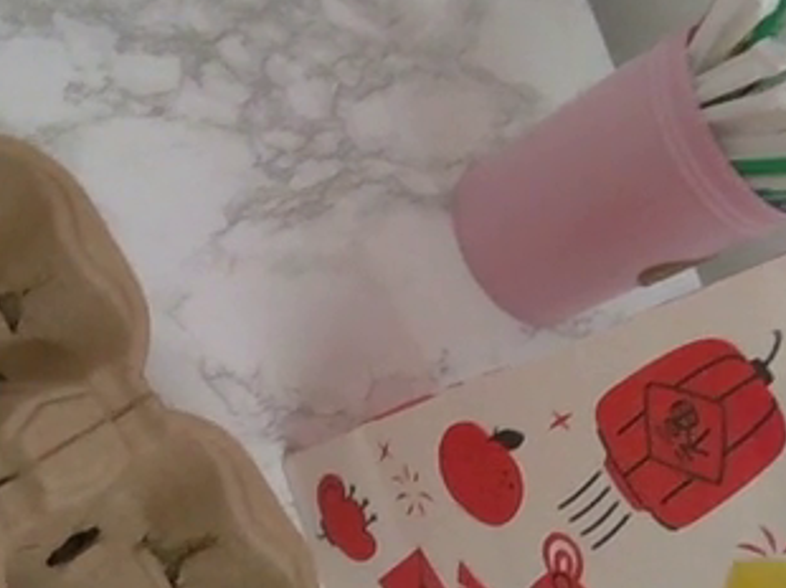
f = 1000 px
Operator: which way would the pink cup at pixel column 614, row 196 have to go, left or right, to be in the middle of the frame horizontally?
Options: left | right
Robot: left
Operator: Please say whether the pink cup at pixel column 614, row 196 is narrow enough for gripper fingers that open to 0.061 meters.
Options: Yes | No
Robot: No
